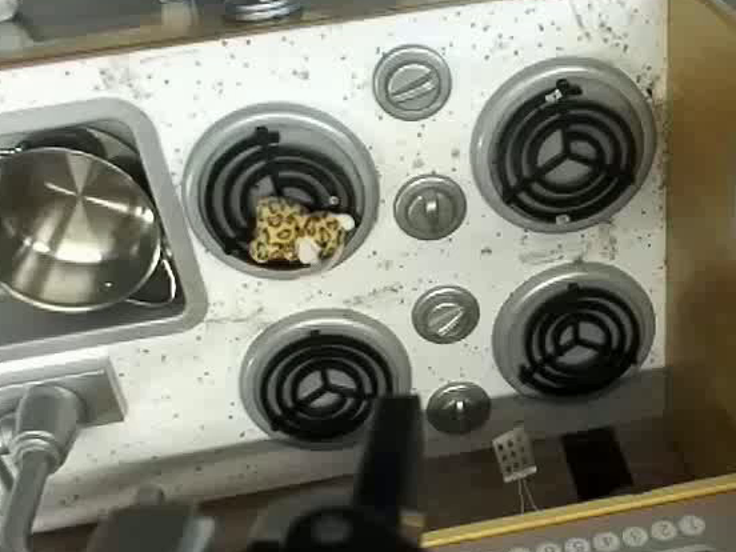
Q1. Point to the silver pot. If something is missing from the image, reply absent.
A1. x=59, y=230

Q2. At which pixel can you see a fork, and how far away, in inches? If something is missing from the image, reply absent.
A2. absent

